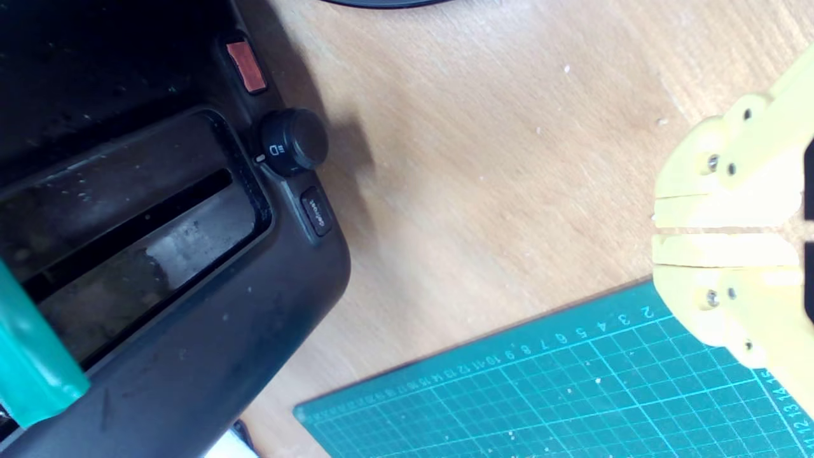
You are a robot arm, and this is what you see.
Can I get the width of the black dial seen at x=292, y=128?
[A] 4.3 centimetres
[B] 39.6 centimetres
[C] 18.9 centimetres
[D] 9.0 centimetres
A
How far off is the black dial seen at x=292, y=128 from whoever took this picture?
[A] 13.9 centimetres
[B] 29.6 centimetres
B
